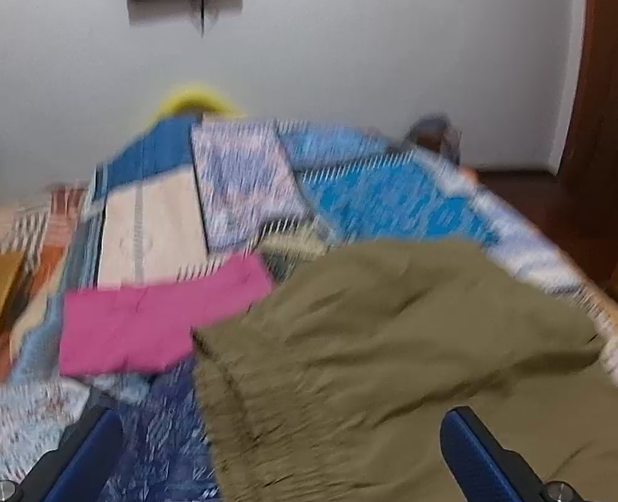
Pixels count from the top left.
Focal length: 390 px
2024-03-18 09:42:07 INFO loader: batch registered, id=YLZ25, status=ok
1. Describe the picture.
An olive-green garment and a pink cloth lie on a colorful patchwork bedspread in a room with a pale wall, with two dark blue gripper fingers at the bottom edge.
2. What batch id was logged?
The logged batch id is YLZ25.
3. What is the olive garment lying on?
a patchwork bedspread
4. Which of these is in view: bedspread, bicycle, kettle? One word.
Bedspread
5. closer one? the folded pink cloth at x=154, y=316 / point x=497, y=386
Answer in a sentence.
Between the folded pink cloth at x=154, y=316 and point x=497, y=386, the lens is nearest to point x=497, y=386.
